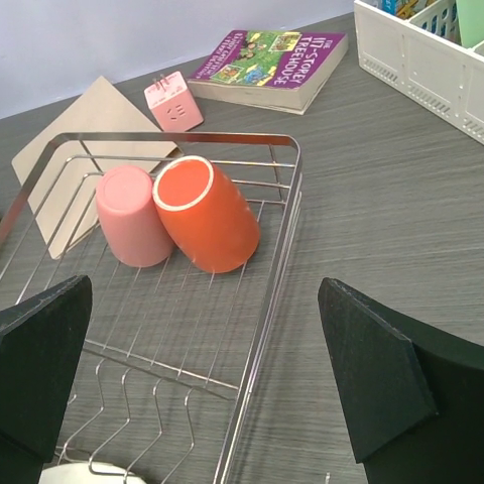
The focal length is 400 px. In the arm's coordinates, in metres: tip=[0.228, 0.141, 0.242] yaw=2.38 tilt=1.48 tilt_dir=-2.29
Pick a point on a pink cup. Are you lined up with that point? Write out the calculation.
Pink cup: pixel (138, 239)
Spot straight below the gripper: (319, 409)
Offset right in the image: about -0.139 m
Offset up in the image: about 0.153 m
Image right, in the arm's axes = (cos(yaw), sin(yaw)) = (cos(2.38), sin(2.38)) = (-0.724, 0.690)
Image up, in the arm's axes = (-sin(yaw), cos(yaw)) = (-0.690, -0.724)
Move = offset right * image right + offset up * image up = -0.139 * (-0.724, 0.690) + 0.153 * (-0.690, -0.724) = (-0.005, -0.207) m
Target = tip + move = (0.228, 0.141) + (-0.005, -0.207) = (0.223, -0.066) m
Length of the move = sqrt((-0.005)^2 + (-0.207)^2) = 0.207 m
Lined up (within 0.02 m)? 0.207 >= 0.02, so no
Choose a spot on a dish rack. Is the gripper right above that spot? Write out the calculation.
Dish rack: pixel (169, 370)
Spot straight below the gripper: (319, 409)
Offset right in the image: about -0.141 m
Offset up in the image: about 0.047 m
Image right, in the arm's axes = (cos(yaw), sin(yaw)) = (cos(2.38), sin(2.38)) = (-0.724, 0.690)
Image up, in the arm's axes = (-sin(yaw), cos(yaw)) = (-0.690, -0.724)
Move = offset right * image right + offset up * image up = -0.141 * (-0.724, 0.690) + 0.047 * (-0.690, -0.724) = (0.070, -0.131) m
Target = tip + move = (0.228, 0.141) + (0.070, -0.131) = (0.298, 0.010) m
Length of the move = sqrt(0.070^2 + (-0.131)^2) = 0.149 m
Lined up (within 0.02 m)? 0.149 >= 0.02, so no
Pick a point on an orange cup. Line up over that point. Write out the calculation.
Orange cup: pixel (207, 217)
Spot straight below the gripper: (319, 409)
Offset right in the image: about -0.053 m
Offset up in the image: about 0.137 m
Image right, in the arm's axes = (cos(yaw), sin(yaw)) = (cos(2.38), sin(2.38)) = (-0.724, 0.690)
Image up, in the arm's axes = (-sin(yaw), cos(yaw)) = (-0.690, -0.724)
Move = offset right * image right + offset up * image up = -0.053 * (-0.724, 0.690) + 0.137 * (-0.690, -0.724) = (-0.056, -0.136) m
Target = tip + move = (0.228, 0.141) + (-0.056, -0.136) = (0.172, 0.005) m
Length of the move = sqrt((-0.056)^2 + (-0.136)^2) = 0.147 m
Lined up to begin with (within 0.02 m)? 0.147 >= 0.02, so no
